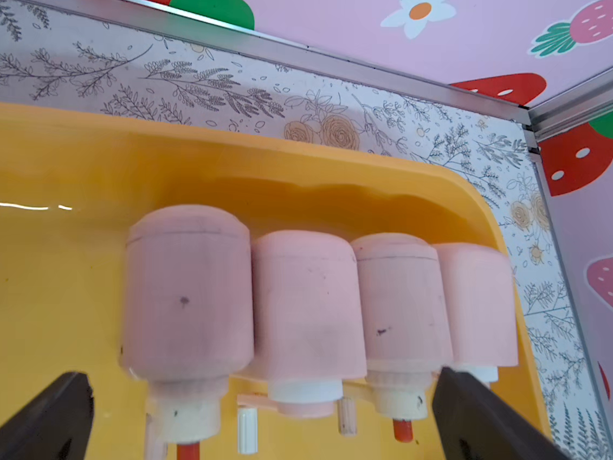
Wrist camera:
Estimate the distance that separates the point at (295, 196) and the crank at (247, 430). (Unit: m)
Looks like 0.131 m.

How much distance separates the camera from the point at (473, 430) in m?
Maybe 0.096 m.

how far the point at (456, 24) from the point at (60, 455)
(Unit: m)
Somewhere around 0.396 m.

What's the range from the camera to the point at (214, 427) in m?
The camera is 0.151 m from the point at (214, 427).

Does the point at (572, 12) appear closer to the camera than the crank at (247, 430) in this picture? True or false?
false

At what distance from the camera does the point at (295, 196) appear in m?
About 0.248 m.

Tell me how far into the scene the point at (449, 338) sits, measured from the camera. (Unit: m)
0.201 m.

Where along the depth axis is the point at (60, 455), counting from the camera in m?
Roughly 0.083 m from the viewpoint.

